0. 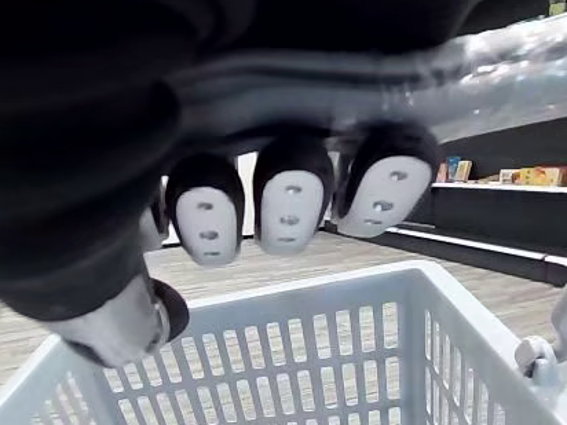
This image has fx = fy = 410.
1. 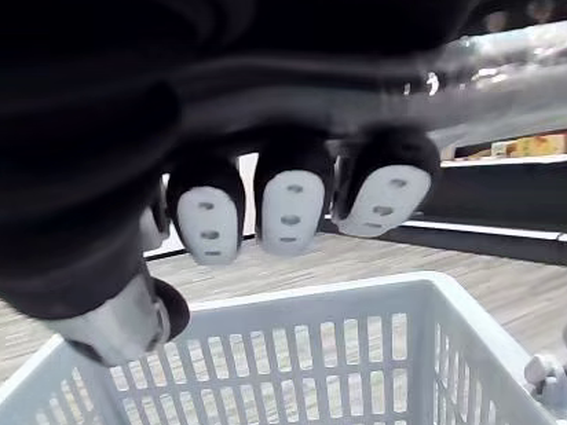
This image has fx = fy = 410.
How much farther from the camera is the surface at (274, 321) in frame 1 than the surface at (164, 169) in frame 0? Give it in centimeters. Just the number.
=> 20.4
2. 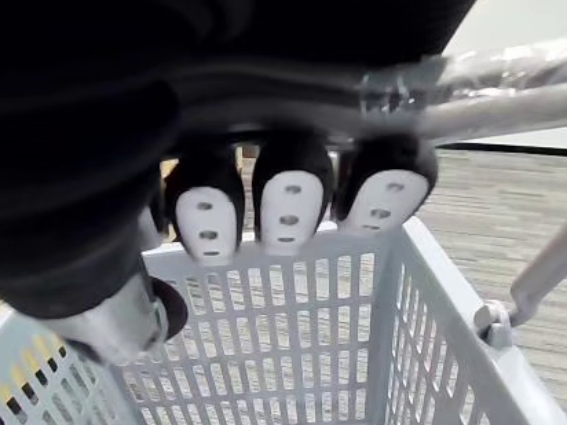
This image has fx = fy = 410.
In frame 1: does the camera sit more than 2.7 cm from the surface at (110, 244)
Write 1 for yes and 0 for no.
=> 1
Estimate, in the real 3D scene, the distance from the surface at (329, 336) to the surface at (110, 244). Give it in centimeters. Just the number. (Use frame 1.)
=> 24.3
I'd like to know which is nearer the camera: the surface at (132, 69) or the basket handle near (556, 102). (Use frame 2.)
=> surface at (132, 69)
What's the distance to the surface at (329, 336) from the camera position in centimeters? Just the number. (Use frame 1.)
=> 28.2
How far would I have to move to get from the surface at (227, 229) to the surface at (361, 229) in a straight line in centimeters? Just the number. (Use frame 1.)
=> 3.2
